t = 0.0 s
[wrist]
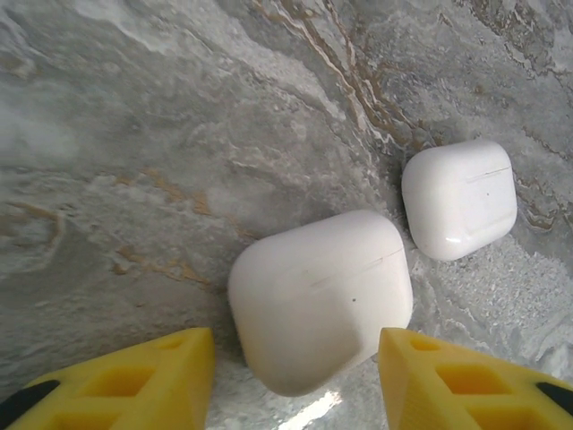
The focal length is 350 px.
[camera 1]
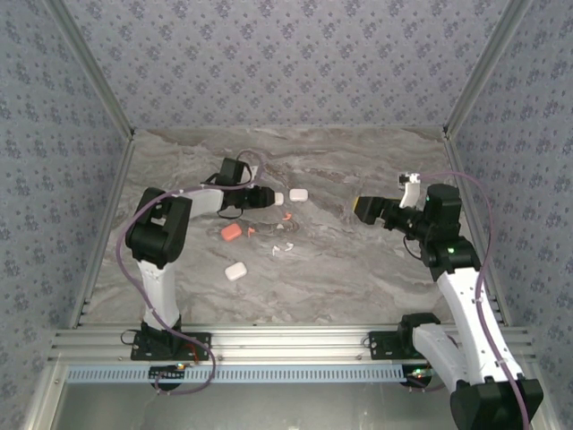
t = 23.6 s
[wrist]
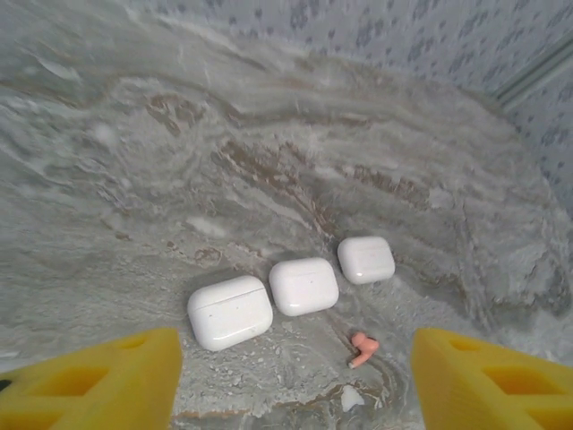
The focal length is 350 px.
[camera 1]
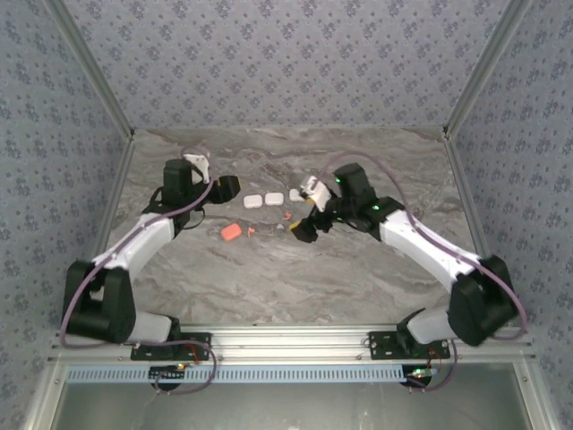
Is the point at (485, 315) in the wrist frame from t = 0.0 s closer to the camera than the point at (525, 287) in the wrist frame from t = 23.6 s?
yes
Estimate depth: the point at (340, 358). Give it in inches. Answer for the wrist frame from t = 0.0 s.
3.8 inches
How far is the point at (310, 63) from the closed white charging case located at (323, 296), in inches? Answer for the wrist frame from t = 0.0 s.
3.2 inches
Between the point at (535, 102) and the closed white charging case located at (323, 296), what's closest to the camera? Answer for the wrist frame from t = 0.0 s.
the closed white charging case located at (323, 296)
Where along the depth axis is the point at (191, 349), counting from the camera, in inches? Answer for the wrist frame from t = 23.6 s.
9.5 inches
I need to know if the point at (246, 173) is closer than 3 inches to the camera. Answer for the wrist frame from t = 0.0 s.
no
